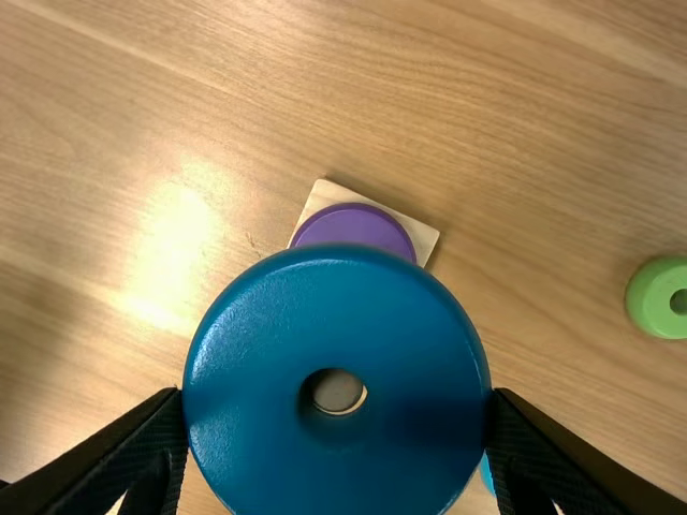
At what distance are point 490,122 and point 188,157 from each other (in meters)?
0.197

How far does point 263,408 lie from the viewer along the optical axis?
0.085 metres

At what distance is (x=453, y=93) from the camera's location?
26.1 cm

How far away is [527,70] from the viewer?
10.07 inches

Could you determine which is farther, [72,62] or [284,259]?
[72,62]

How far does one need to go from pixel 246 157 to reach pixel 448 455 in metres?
0.234

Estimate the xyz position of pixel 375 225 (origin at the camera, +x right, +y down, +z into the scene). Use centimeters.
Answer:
(2.2, -1.9, 24.2)

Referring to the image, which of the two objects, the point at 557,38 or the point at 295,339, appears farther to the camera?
the point at 557,38

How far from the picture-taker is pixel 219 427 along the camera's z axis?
0.085 meters

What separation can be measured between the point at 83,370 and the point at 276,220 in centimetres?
18.6

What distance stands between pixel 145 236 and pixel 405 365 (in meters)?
0.253

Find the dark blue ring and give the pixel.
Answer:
[259,343]

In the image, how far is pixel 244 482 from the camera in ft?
0.280

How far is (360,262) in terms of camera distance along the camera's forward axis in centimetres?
8.2

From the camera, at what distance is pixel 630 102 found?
0.841 ft

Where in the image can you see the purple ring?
(360, 222)

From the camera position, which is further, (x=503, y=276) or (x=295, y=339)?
(x=503, y=276)

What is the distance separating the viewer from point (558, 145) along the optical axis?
263 mm

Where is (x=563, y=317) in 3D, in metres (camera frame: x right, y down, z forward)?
(0.155, 0.040, 0.283)
